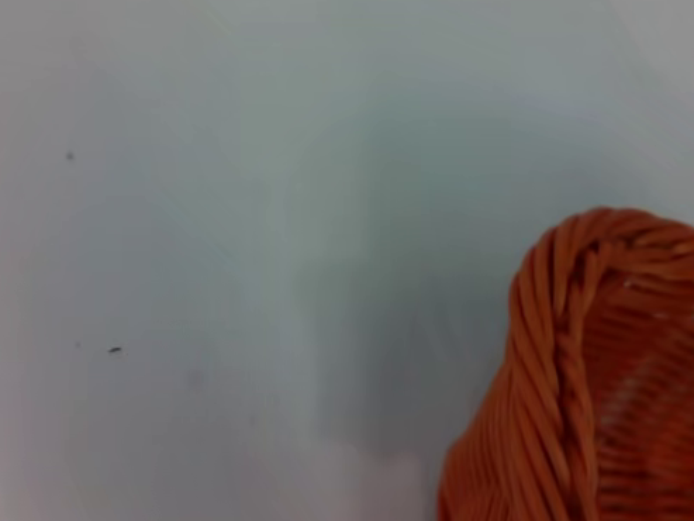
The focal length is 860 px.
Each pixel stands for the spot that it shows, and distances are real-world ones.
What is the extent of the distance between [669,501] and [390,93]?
182 millimetres

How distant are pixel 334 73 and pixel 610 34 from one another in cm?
13.6

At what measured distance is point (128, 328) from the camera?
27.3 cm

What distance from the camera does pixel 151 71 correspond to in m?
0.309

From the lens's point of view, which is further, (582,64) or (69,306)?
(582,64)

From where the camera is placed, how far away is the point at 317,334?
292 mm

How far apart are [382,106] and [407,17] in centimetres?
4.7

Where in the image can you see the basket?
(556, 334)

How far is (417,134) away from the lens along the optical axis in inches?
13.28

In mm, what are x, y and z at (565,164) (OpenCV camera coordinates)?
(89, -39, 353)

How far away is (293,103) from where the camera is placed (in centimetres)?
32.5

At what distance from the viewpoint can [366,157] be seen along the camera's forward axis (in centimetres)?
32.6

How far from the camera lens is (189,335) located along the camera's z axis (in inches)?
10.95

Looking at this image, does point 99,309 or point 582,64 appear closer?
point 99,309

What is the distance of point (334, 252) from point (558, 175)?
0.343 feet

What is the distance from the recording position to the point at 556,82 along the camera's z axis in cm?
36.9

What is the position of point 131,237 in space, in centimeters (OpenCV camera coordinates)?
(-7.2, -0.8, 28.4)
